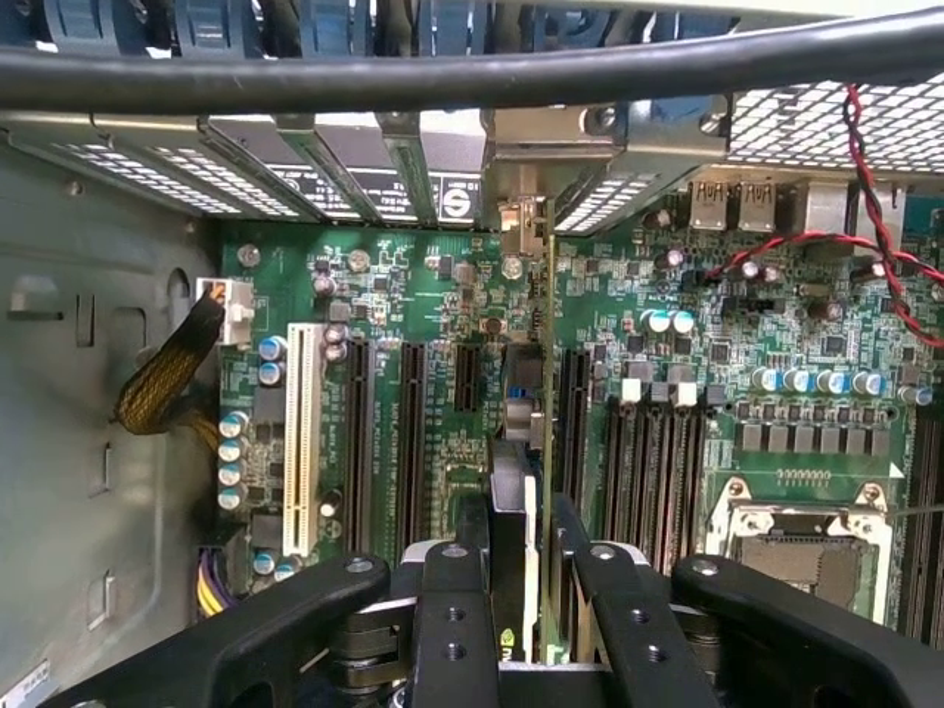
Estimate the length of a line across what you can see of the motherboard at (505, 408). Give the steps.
Real span ≈ 27.7 cm
Edges: (222, 395), (921, 428)
Span in the image = √((921 − 222)² + (428 − 395)²) = 700 px
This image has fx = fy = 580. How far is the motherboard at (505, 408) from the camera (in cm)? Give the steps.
Distance from the camera = focal length × real span ÷ span in the image = 580 × 27.7 ÷ 700 = 23.0 cm
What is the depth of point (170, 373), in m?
0.155
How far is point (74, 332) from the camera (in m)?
0.151
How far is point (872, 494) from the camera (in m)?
0.231
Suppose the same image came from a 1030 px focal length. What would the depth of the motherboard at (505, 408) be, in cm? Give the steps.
Distance from the camera = focal length × real span ÷ span in the image = 1030 × 27.7 ÷ 700 = 40.8 cm
